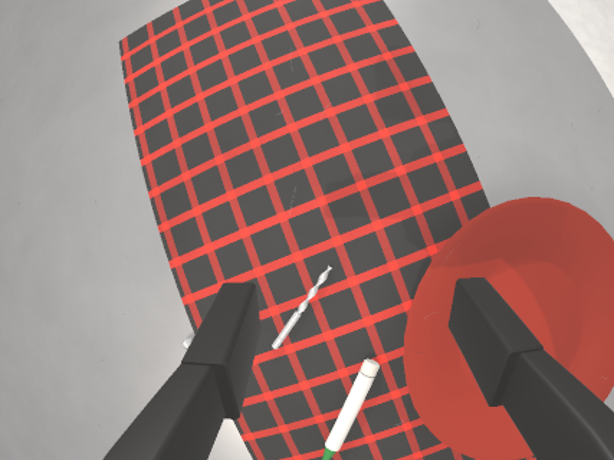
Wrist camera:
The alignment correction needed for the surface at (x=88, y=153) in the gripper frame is 8.2 inches left and 1.7 inches up.
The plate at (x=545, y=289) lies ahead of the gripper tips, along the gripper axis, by 3.3 inches.
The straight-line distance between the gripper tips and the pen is 5.1 inches.
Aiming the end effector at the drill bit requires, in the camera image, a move down.
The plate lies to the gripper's right.
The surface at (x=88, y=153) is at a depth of 9.4 inches.
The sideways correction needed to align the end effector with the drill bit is 1.0 inches left.
